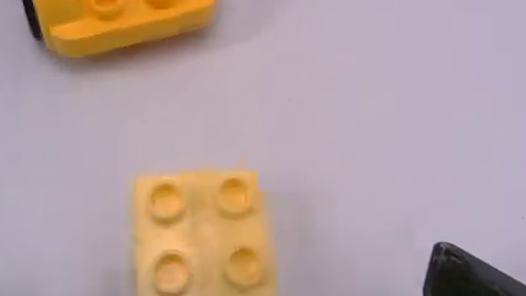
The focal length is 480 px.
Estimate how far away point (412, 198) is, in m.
0.144
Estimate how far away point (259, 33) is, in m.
0.170
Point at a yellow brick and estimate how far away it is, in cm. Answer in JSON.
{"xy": [206, 277], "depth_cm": 10.3}
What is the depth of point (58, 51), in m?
0.142
